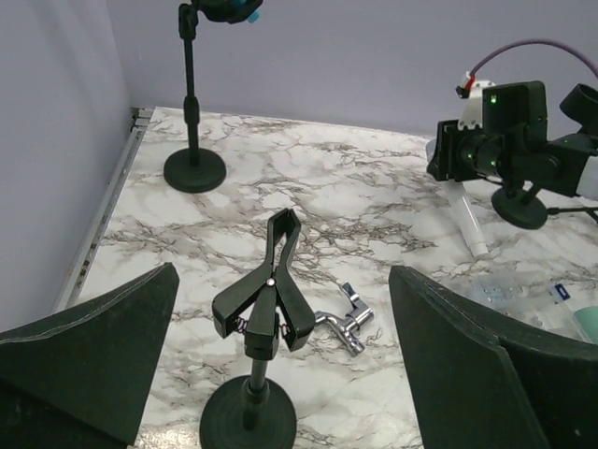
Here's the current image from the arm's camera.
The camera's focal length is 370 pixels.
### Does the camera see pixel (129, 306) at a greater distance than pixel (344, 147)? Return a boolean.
false

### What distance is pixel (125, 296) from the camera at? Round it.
11 cm

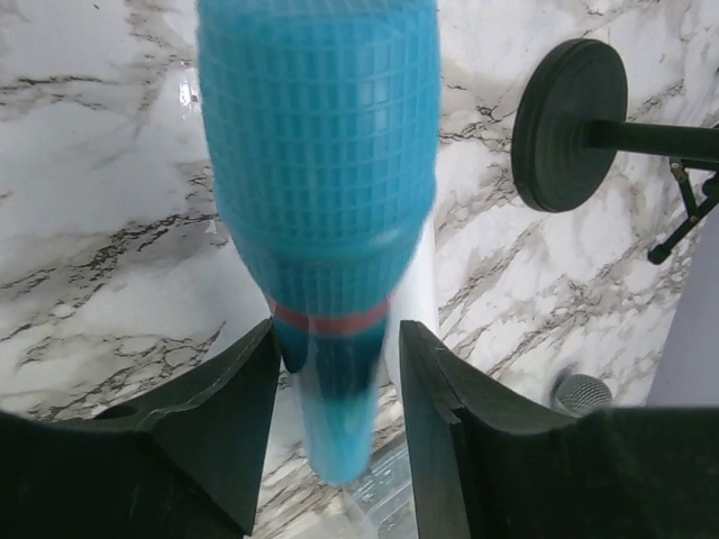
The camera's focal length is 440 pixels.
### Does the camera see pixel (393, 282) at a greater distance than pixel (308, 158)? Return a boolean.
true

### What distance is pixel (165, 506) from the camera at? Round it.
6 cm

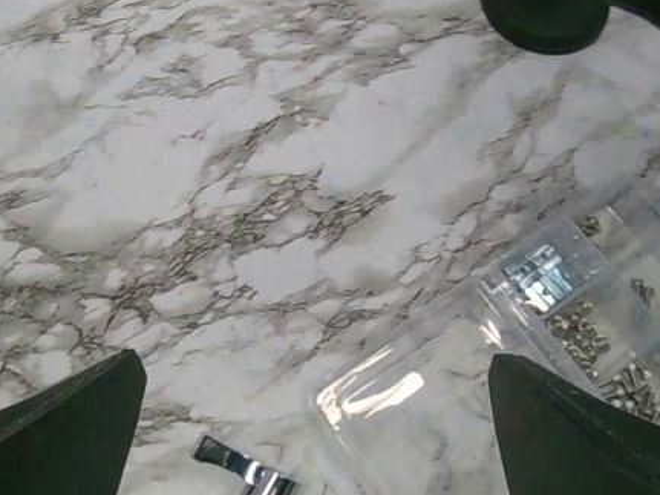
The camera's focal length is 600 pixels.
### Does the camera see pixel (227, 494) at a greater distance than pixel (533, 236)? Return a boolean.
false

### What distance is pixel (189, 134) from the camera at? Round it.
46 cm

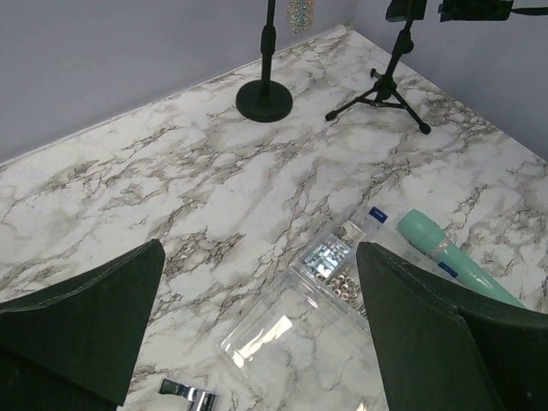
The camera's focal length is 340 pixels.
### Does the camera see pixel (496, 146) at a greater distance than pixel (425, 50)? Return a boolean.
false

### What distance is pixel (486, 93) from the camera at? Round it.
69 cm

